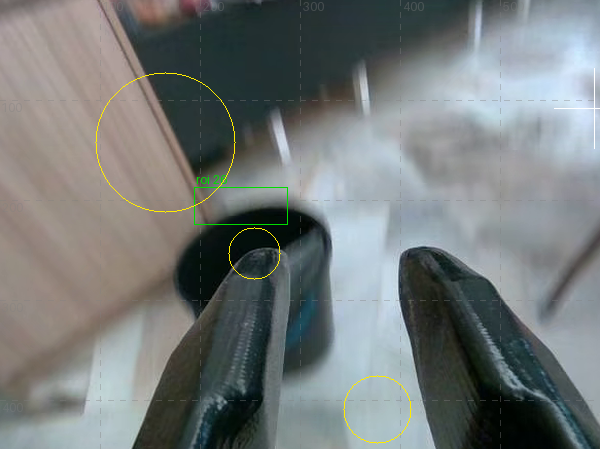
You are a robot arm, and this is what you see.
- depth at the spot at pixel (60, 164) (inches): 32
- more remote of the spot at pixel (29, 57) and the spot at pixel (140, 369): spot at pixel (140, 369)
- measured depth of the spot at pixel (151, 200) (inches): 38
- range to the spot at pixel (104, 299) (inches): 39
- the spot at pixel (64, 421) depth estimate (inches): 35
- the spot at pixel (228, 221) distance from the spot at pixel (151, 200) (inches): 8
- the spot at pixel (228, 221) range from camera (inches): 35
